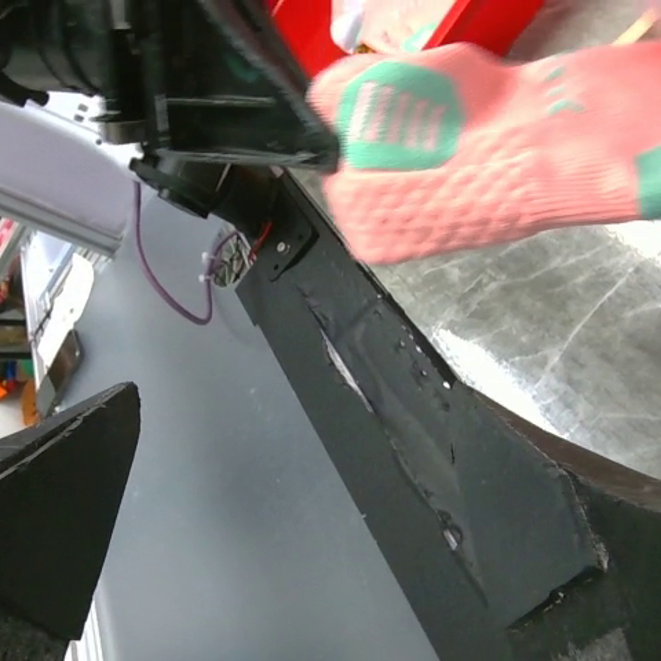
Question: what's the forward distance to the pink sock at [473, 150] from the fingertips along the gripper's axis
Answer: 10 cm

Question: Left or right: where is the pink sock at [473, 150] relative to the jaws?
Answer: right

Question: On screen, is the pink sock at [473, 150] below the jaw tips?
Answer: no

